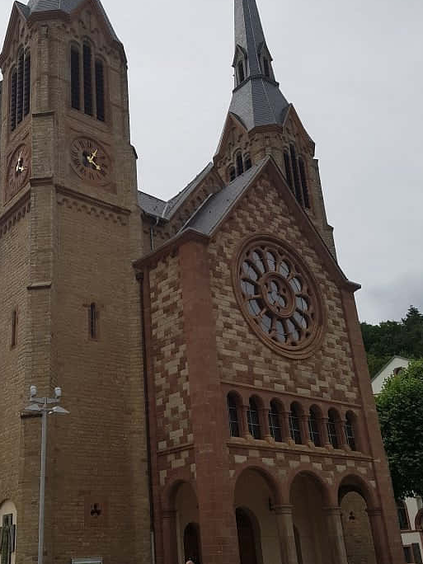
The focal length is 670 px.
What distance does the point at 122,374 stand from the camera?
27.6m

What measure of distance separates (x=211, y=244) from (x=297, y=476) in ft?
34.3

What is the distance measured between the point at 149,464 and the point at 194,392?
386 cm

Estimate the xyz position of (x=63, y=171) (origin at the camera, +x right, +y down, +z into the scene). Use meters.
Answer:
(-6.58, -4.90, 29.92)

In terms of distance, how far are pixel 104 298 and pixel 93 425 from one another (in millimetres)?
5712

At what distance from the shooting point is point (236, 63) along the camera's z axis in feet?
166

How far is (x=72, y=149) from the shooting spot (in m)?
31.0

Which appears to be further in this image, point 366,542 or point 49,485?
point 366,542

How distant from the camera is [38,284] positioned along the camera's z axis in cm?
2662

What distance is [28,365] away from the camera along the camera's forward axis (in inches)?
986

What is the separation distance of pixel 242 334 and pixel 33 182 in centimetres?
1102

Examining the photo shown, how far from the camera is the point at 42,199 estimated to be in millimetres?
28501

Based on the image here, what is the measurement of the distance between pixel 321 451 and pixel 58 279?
517 inches

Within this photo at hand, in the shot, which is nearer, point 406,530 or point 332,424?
point 332,424

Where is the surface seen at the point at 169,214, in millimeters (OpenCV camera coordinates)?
(-2161, -3430, 34527)

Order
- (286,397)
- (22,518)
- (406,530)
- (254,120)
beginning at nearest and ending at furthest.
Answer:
(22,518), (286,397), (254,120), (406,530)

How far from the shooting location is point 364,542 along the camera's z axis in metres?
32.2

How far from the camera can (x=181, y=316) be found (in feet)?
89.4

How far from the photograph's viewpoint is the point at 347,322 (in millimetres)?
34610

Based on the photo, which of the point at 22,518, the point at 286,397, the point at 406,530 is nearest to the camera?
the point at 22,518

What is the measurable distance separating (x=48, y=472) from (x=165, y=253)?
1058 cm

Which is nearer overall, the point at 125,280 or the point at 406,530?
the point at 125,280

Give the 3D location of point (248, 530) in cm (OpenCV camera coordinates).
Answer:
(157, 1051, 2811)
